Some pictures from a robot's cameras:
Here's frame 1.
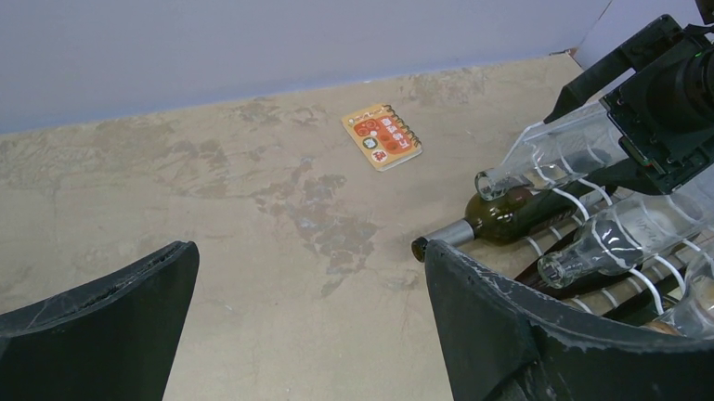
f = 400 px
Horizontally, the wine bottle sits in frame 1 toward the right.
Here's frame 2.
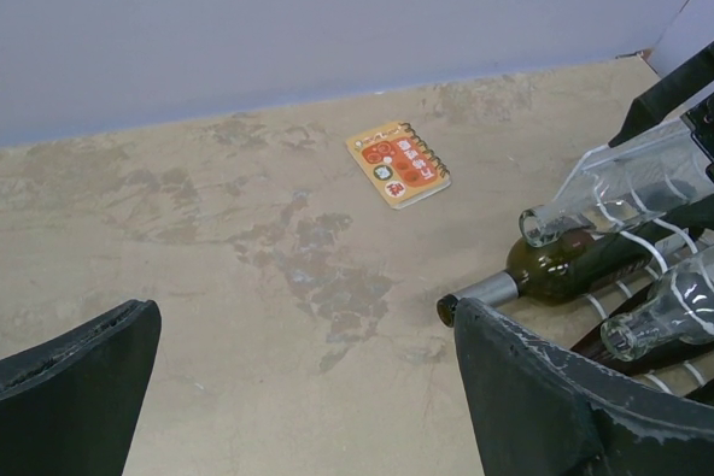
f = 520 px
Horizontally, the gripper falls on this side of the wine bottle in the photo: left
